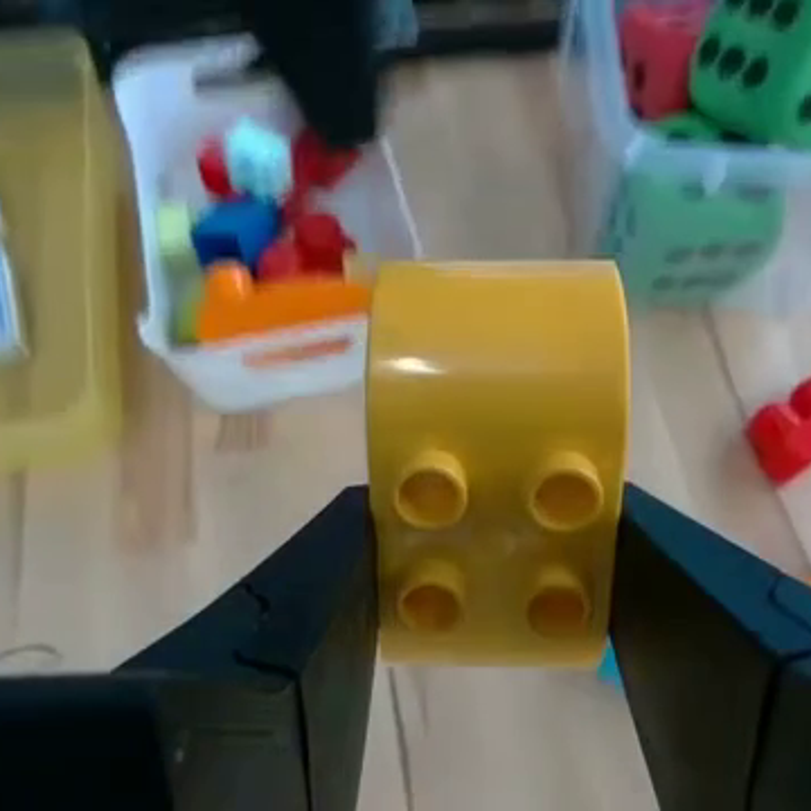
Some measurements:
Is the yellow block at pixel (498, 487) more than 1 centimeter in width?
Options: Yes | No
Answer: Yes
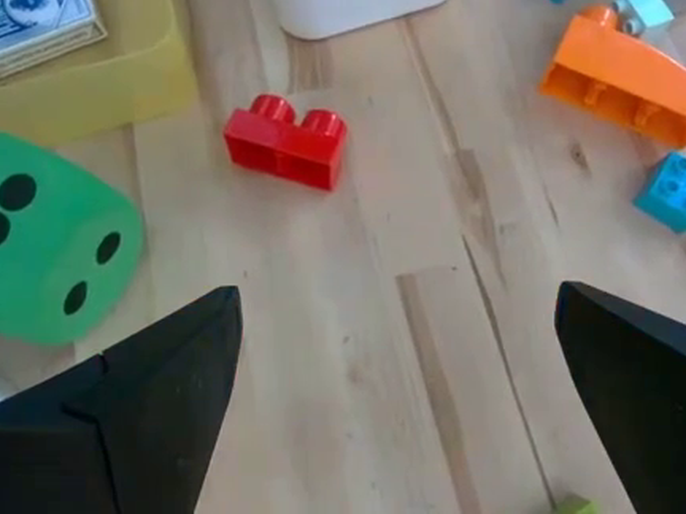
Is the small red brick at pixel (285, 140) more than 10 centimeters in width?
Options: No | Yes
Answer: No
